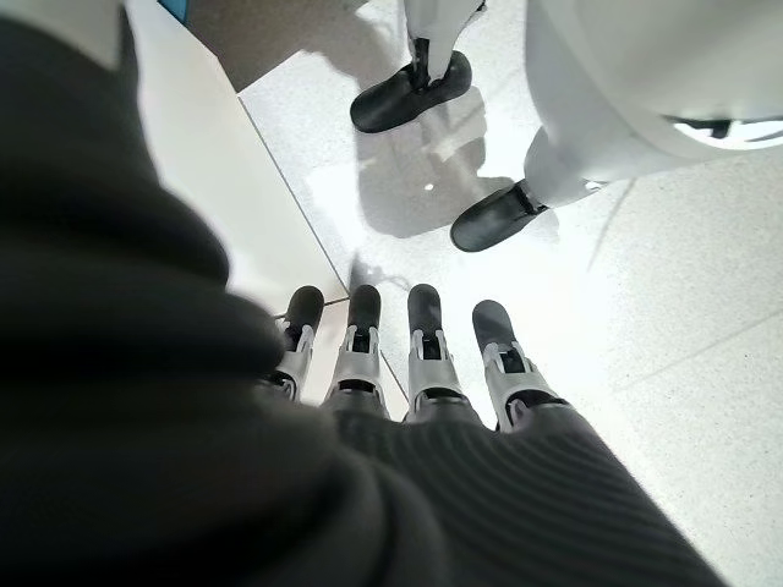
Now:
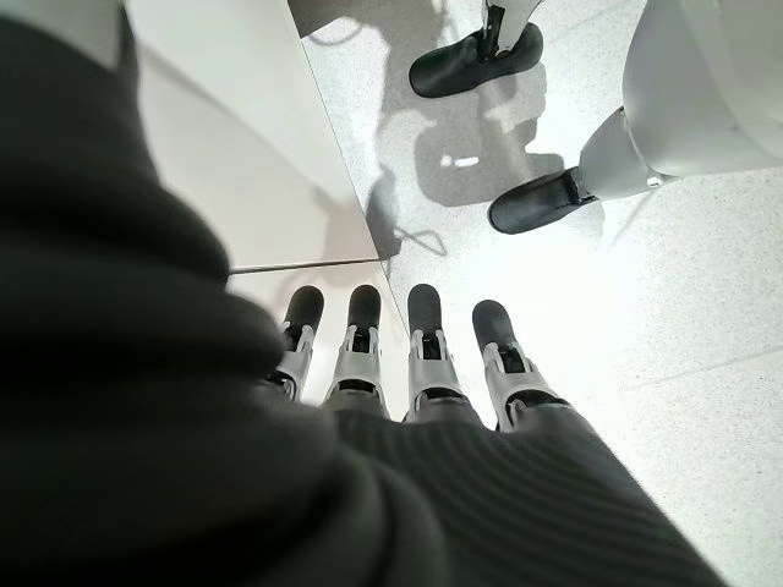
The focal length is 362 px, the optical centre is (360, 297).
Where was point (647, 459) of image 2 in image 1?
[656, 458]
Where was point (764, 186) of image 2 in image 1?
[706, 170]
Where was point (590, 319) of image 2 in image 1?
[569, 324]
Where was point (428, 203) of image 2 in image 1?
[390, 234]
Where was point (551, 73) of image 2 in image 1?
[485, 95]
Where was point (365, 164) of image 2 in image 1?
[320, 205]
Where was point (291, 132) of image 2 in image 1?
[236, 182]
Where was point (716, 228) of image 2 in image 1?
[669, 216]
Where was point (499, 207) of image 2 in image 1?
[460, 227]
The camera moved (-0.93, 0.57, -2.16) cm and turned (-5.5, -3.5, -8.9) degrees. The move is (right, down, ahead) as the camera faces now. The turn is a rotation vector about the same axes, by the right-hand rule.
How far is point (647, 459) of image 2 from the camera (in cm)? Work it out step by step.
In image 1: (656, 458)
Lens distortion: small
Without the rotation = (656, 458) rotated by (5.5, 3.5, 8.9) degrees = (654, 470)
Shift in y = 470 - 459 = 11 px
Pixels from centre = 470 - 297 = 173 px
Depth = (focal length * move down - pixels from centre * move ahead) / shift = (362 * 0.57 - 173 * (-2.16)) / 11 = (206.34 - (-373.68)) / 11 = 580.02 / 11 = 52.7 cm
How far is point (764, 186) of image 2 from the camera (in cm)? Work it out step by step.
In image 1: (706, 170)
Lens distortion: too large to triangulate
Depth ~ 45.3 cm
